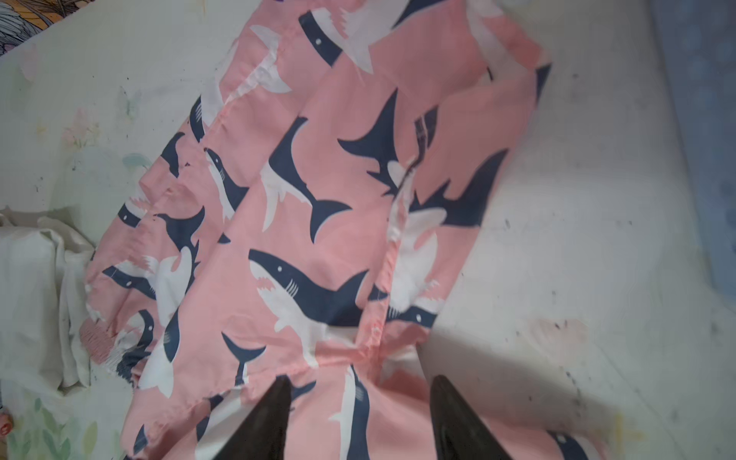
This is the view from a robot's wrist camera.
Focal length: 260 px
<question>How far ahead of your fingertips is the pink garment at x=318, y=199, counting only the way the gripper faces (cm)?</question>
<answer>roughly 15.6 cm</answer>
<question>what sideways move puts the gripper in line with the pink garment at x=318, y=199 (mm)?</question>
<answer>left: 35 mm</answer>
